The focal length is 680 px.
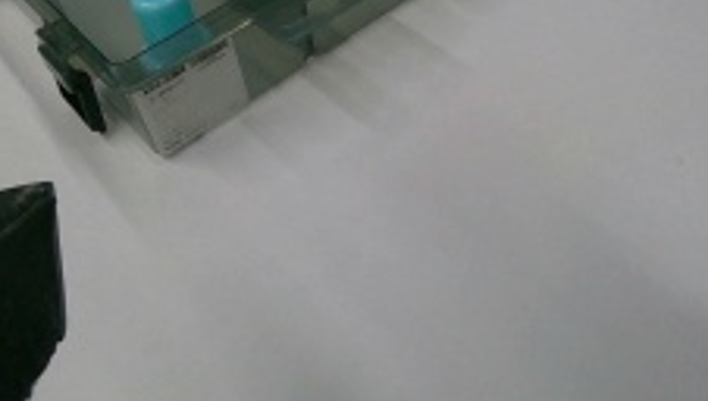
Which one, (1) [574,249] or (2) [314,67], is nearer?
(1) [574,249]

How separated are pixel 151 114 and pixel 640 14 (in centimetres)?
16.8

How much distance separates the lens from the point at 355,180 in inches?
8.02

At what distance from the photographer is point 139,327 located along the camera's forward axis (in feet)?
0.59

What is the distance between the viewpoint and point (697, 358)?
0.16 meters

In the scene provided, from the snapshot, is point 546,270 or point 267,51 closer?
point 546,270

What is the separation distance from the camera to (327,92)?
8.97 inches

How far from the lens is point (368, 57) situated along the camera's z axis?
236mm

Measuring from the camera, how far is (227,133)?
221 mm

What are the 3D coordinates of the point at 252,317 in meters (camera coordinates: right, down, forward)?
(-0.027, 0.030, 0.179)

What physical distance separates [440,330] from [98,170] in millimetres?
120

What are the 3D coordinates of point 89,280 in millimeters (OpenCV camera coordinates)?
(-75, 23, 191)

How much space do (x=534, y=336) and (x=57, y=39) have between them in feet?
0.53

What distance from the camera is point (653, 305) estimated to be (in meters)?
0.17

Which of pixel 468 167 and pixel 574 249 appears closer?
pixel 574 249

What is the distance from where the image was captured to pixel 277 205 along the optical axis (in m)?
0.20

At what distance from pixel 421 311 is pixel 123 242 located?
0.09 metres

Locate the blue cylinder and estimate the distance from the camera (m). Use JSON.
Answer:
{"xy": [158, 17], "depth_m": 0.205}
